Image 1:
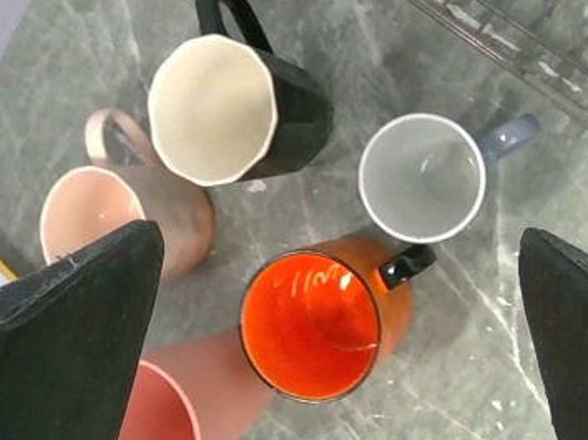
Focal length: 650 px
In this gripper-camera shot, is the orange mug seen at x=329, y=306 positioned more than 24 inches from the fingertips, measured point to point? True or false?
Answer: False
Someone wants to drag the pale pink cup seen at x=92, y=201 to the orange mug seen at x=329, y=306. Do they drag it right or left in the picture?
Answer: Right
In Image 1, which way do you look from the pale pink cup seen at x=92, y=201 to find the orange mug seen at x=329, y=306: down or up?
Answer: Down
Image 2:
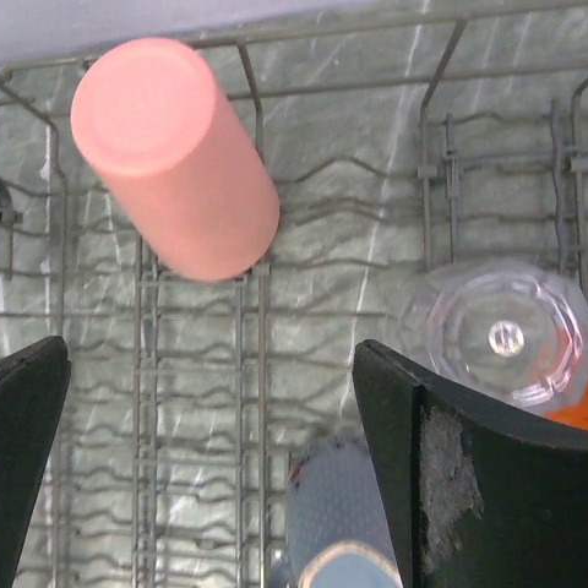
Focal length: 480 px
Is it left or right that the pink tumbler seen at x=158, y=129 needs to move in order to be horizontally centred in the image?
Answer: Right
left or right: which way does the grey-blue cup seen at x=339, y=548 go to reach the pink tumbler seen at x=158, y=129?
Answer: Left
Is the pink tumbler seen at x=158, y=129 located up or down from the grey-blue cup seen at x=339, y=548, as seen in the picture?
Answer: Up
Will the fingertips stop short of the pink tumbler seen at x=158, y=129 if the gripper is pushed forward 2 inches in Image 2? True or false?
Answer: True
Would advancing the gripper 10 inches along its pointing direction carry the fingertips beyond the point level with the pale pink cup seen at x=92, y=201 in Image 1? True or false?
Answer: True
